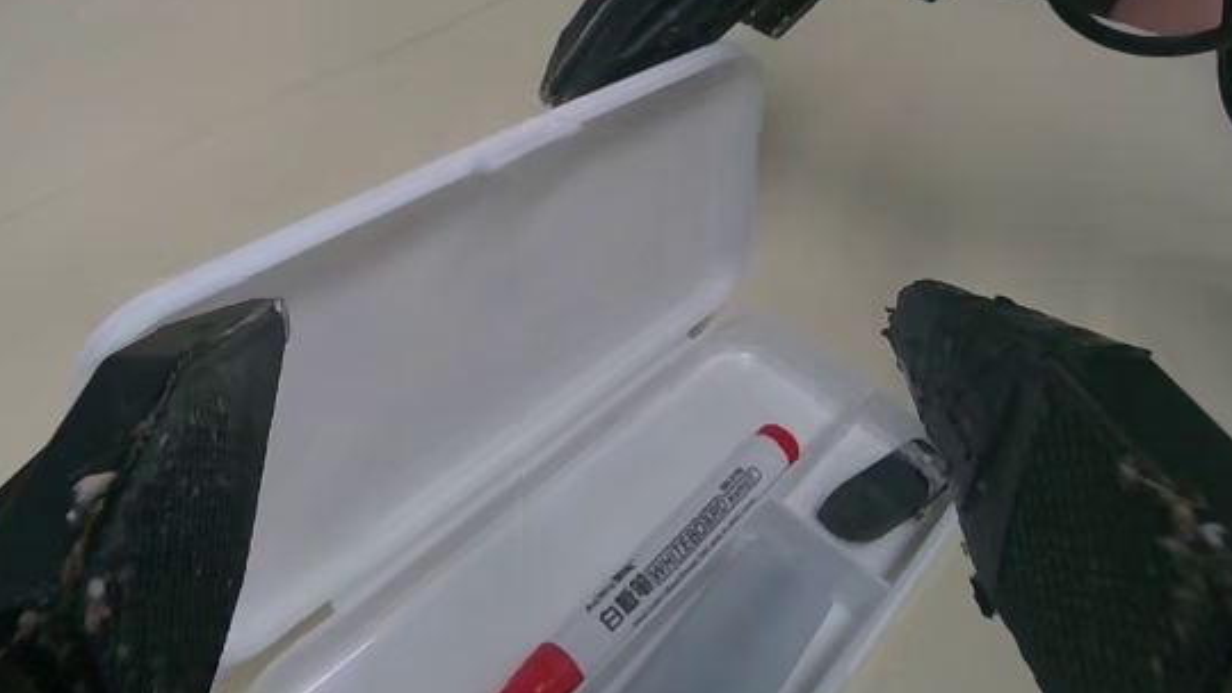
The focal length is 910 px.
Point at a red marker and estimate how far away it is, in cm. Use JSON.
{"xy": [667, 559], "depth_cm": 22.7}
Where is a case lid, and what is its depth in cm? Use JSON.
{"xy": [480, 297], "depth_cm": 21.5}
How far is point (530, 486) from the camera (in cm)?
23.8
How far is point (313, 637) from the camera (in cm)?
19.8
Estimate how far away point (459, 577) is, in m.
0.216
